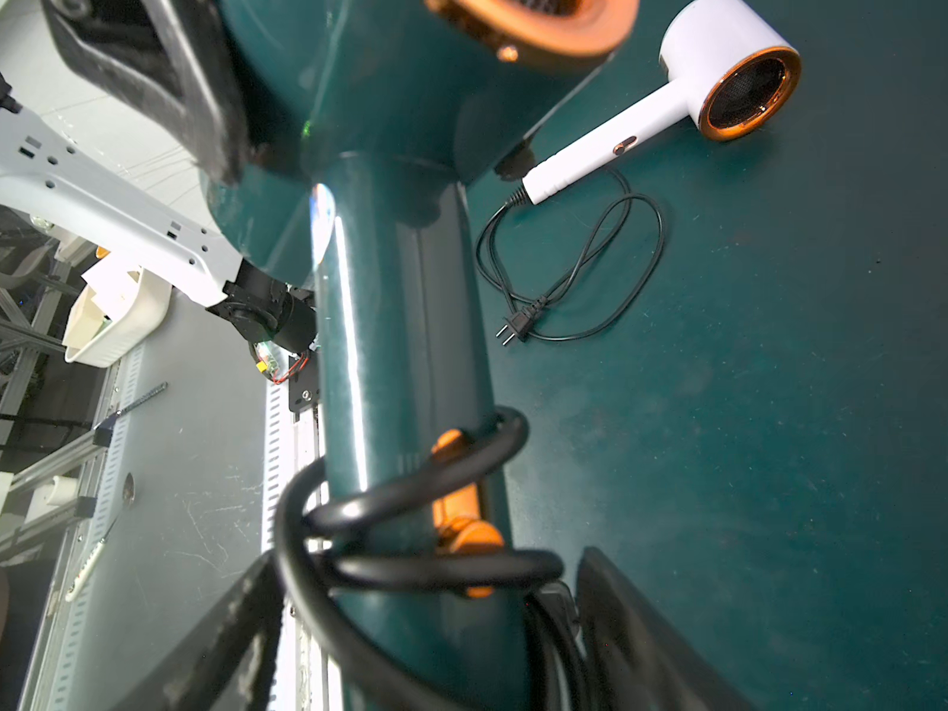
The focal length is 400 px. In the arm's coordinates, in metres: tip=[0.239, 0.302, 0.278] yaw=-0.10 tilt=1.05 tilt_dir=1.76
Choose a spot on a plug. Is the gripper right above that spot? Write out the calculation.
Plug: at (522, 322)
Where the gripper would land: (423, 575)
Error right in the picture ≈ -0.012 m (measured in the arm's xy plane; from this camera angle, the point appears right of the landing spot)
Error up in the picture ≈ 0.219 m
Picture right, in the arm's axes = (cos(yaw), sin(yaw)) = (cos(-0.10), sin(-0.10)) = (0.995, -0.100)
Picture up, in the arm's axes = (-sin(yaw), cos(yaw)) = (0.100, 0.995)
Move = error right · picture right + error up · picture up = -0.012 · (0.995, -0.100) + 0.219 · (0.100, 0.995) = (0.010, 0.219) m
Target = tip + move = (0.239, 0.302) + (0.010, 0.219) = (0.249, 0.521) m
Distance to move = √(0.010² + 0.219²) = 0.219 m
Lined up (within 0.02 m)? 0.219 ≥ 0.02, so no
